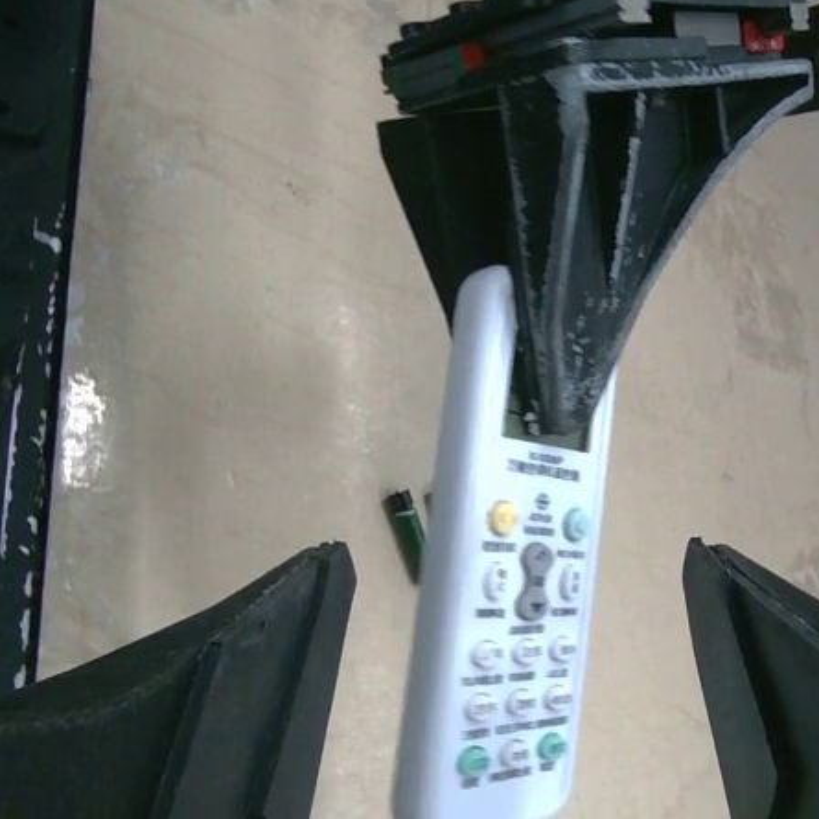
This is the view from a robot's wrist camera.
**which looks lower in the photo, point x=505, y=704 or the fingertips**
Point x=505, y=704.

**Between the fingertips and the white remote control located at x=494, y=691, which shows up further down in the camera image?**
The white remote control located at x=494, y=691.

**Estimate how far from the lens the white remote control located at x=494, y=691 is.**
7.1 inches.

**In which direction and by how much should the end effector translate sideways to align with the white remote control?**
Left by 0.2 inches.

